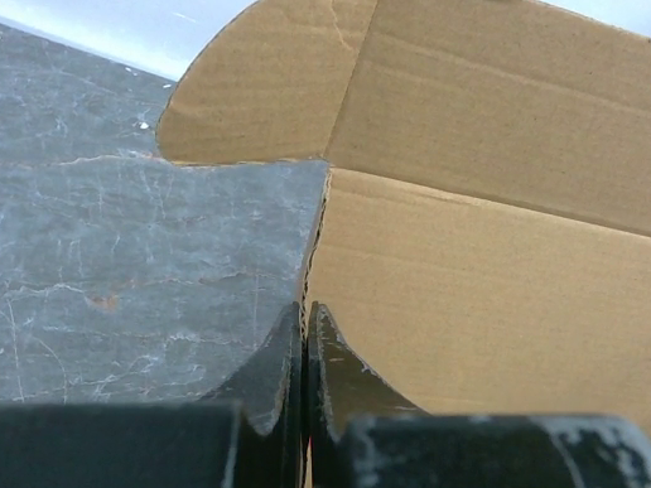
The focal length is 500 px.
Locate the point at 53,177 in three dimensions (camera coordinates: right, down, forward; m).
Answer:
(-0.210, -0.052, 0.376)

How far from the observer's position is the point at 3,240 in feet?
1.081

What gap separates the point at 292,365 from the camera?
3.87 inches

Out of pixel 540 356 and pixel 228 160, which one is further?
pixel 540 356

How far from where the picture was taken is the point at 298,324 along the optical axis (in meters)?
0.127

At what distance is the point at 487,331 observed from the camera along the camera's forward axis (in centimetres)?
19.8

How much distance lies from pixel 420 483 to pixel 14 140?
44.2 centimetres

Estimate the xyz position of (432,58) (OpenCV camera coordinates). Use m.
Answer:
(0.029, -0.050, 0.134)

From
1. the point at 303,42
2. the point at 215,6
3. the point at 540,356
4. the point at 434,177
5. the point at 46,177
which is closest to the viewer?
the point at 303,42

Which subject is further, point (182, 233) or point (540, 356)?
point (182, 233)

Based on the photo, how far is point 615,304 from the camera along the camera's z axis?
0.662 ft

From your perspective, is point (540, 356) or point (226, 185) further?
point (226, 185)

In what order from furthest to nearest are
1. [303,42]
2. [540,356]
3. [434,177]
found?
[540,356]
[434,177]
[303,42]

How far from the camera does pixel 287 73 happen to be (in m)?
0.131

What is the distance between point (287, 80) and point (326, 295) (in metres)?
0.077

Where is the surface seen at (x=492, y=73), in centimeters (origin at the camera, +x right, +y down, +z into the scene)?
(4.6, -4.7, 13.8)

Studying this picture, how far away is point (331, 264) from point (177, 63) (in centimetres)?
42.0

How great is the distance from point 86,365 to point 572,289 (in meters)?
0.274

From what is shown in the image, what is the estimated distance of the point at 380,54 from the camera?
13.2 centimetres

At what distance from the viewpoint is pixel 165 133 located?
0.132 meters

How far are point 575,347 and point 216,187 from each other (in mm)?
315

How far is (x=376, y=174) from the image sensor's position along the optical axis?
0.155m

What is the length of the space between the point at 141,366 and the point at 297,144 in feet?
0.751
